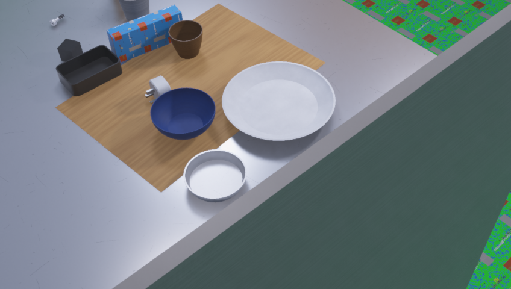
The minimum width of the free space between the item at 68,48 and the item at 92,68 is 0.02 m.
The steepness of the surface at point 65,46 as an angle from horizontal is 0 degrees.
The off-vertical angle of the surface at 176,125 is 90 degrees.
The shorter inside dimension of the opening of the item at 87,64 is 0.07 m.
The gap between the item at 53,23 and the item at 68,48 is 0.10 m.
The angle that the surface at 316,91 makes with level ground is 31 degrees.
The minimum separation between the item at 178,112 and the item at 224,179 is 0.04 m.
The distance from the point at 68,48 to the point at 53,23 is 0.13 m.
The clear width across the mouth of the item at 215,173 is 0.10 m.
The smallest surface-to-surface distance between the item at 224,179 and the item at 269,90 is 0.05 m.
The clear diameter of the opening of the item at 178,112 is 0.12 m.
